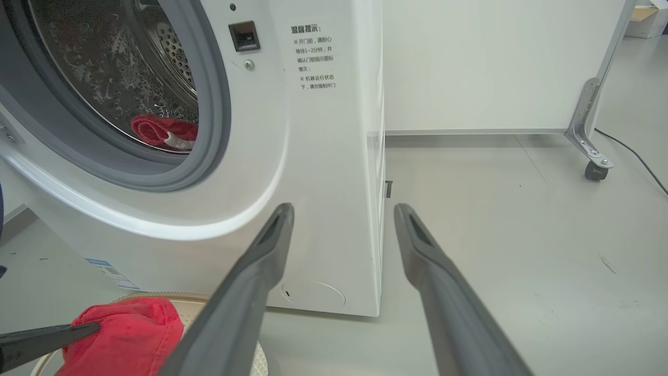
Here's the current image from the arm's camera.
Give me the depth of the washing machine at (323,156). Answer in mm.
~233 mm.
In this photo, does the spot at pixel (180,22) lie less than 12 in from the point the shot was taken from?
Yes.
